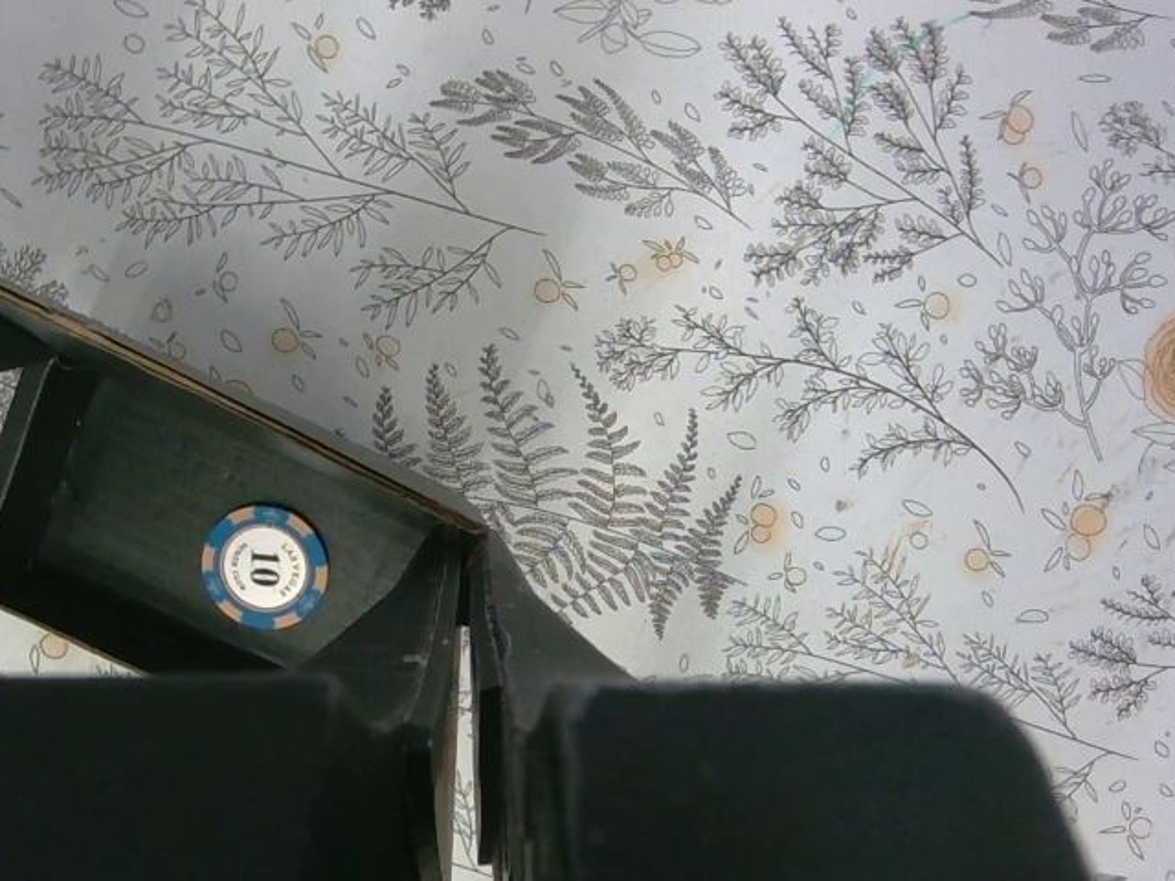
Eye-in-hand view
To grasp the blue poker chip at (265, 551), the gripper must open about 38 millimeters.
